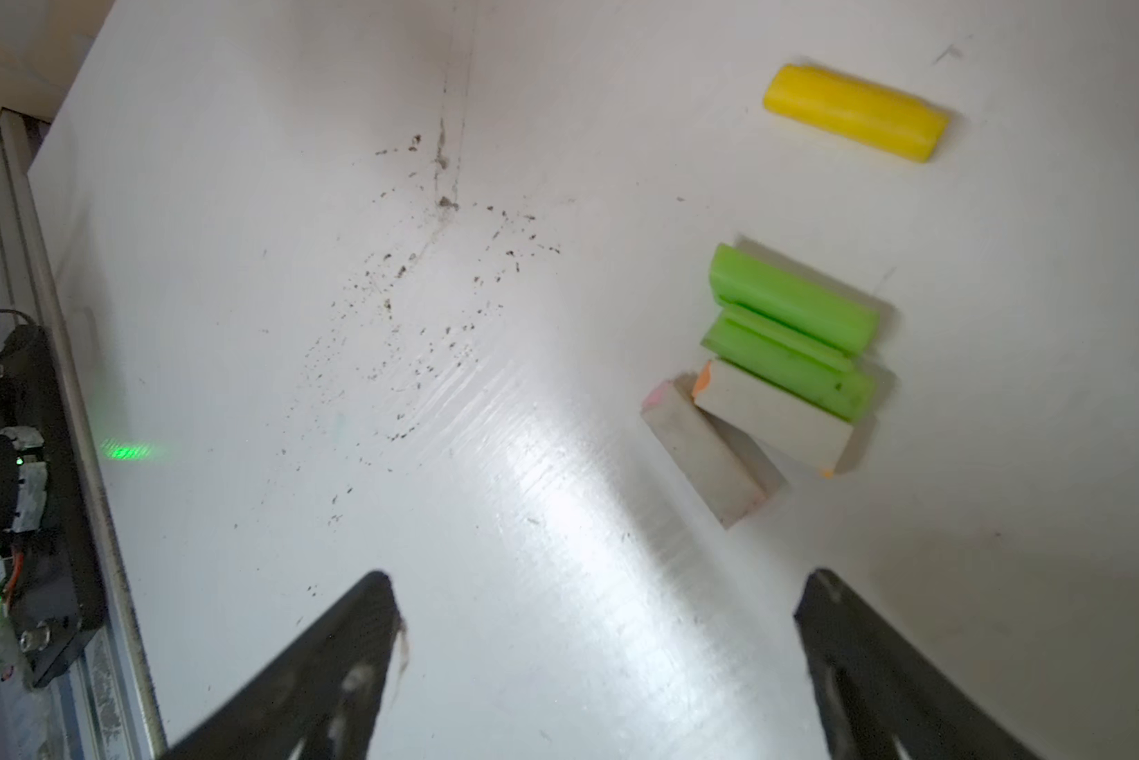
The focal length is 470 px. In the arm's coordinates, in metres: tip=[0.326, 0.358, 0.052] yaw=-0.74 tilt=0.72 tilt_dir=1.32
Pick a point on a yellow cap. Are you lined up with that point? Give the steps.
Yellow cap: pixel (855, 113)
Spot straight below the gripper: (650, 540)
Offset right in the picture ≈ 0.058 m
Offset up in the picture ≈ 0.103 m
Picture right, in the arm's axes = (cos(yaw), sin(yaw)) = (cos(-0.74), sin(-0.74)) = (0.738, -0.674)
Picture up, in the arm's axes = (-sin(yaw), cos(yaw)) = (0.674, 0.738)
Move = offset right × picture right + offset up × picture up = 0.058 × (0.738, -0.674) + 0.103 × (0.674, 0.738) = (0.112, 0.037) m
Target = tip + move = (0.326, 0.358) + (0.112, 0.037) = (0.438, 0.395) m
Length of the move = √(0.112² + 0.037²) = 0.118 m
Lined up (within 0.02 m)? 0.118 ≥ 0.02, so no
